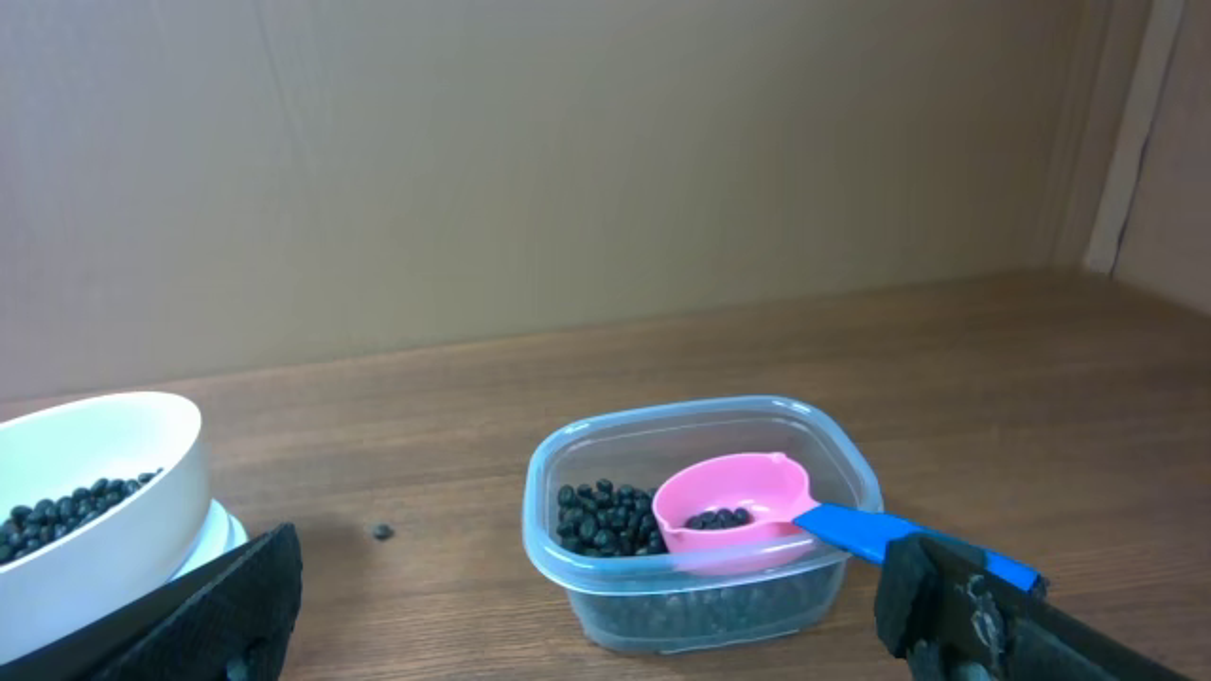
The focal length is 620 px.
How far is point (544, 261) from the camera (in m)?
0.61
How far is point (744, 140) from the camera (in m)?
0.57
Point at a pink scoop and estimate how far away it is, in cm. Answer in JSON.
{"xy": [754, 481], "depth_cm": 31.8}
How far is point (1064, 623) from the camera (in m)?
0.07
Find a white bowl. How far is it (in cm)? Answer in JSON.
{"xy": [116, 436], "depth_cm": 37.0}
